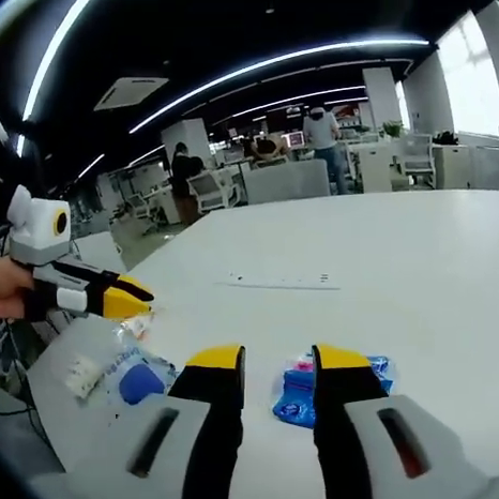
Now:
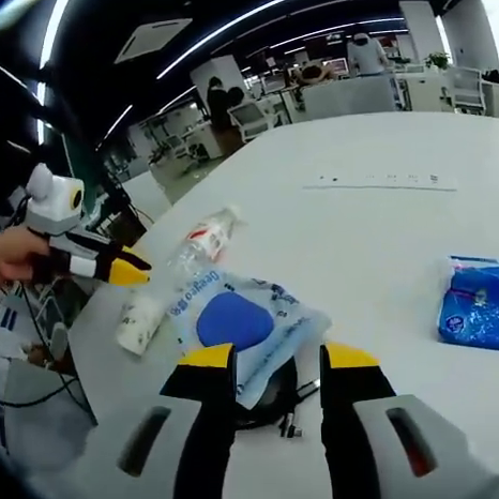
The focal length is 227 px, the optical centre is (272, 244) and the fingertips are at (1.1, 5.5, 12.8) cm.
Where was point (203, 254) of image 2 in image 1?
[130, 332]
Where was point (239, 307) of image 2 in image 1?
[147, 377]
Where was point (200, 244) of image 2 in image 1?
[128, 325]
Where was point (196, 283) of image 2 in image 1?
[123, 353]
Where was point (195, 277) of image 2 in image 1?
[123, 349]
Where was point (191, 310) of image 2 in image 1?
[118, 372]
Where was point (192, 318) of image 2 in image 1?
[118, 379]
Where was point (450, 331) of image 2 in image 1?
[283, 414]
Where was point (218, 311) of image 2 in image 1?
[134, 377]
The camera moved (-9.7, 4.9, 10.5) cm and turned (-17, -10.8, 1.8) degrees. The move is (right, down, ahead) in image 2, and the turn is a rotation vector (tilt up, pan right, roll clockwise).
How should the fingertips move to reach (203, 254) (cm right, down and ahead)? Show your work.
Same point in image 1: (130, 332)
Lens distortion: too large to triangulate
Depth ≈ 33.8 cm
Right of the camera ≈ -10.6 cm
Down from the camera ≈ 1.5 cm
Offset = (right, down, depth) - fingertips = (-10.6, 1.5, 33.8) - (1.1, 5.5, 12.8) = (-11.7, -4.0, 21.0) cm
If I closed now, would that point be between the fingertips? no
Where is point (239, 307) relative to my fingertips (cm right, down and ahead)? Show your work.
Same point in image 1: (147, 377)
Lens distortion: too large to triangulate
Depth ≈ 24.9 cm
Right of the camera ≈ -3.8 cm
Down from the camera ≈ 7.2 cm
Offset = (right, down, depth) - fingertips = (-3.8, 7.2, 24.9) - (1.1, 5.5, 12.8) = (-4.9, 1.7, 12.1) cm
If I closed now, would that point be between the fingertips? no
